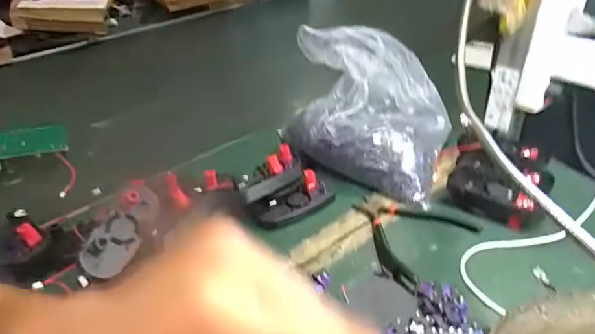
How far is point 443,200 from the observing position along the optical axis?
22.23 inches

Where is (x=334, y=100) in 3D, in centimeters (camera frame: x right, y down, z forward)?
(5.4, -9.8, 65.2)

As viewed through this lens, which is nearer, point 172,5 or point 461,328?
point 461,328

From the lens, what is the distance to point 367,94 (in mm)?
619

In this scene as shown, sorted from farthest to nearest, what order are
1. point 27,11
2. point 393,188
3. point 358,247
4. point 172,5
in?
point 172,5 → point 27,11 → point 393,188 → point 358,247

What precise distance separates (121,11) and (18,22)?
42.2 cm

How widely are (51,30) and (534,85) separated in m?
1.222

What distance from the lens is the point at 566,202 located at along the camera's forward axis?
52.0cm

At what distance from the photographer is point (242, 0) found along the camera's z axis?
1576 mm

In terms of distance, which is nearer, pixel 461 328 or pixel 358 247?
pixel 461 328

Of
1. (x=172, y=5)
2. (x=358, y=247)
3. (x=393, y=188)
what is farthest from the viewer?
(x=172, y=5)

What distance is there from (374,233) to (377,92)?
22.5 centimetres

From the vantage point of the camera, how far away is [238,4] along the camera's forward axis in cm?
158.6

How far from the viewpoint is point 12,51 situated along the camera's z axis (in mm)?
1179

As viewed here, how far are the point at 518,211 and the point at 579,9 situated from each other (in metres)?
0.247

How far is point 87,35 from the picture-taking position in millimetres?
1284

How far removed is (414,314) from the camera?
428 mm

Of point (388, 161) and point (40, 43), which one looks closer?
point (388, 161)

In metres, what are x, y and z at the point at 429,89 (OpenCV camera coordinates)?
(0.200, -0.118, 0.675)

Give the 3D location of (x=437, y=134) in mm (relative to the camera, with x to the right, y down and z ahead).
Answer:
(193, -44, 615)

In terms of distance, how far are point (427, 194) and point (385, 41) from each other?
24.0 cm

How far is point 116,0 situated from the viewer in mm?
1548

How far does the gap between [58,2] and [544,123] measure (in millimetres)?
1338
